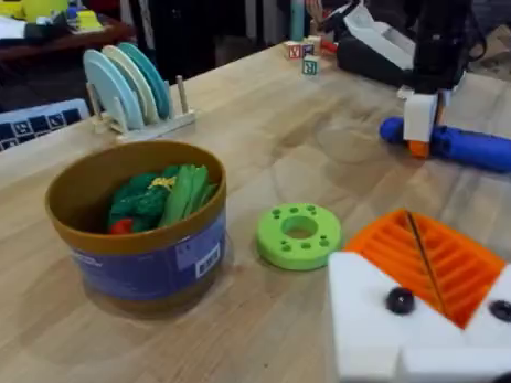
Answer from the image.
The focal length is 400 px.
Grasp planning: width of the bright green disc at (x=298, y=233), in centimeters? roughly 8.5 centimeters
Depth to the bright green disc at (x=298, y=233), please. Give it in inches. I'd estimate 16.7 inches.
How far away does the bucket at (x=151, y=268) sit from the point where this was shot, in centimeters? Depth: 29.8 centimeters.
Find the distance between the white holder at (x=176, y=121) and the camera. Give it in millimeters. That's 608 millimeters.
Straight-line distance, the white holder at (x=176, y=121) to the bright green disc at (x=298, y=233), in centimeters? Best guess: 30.6 centimeters.
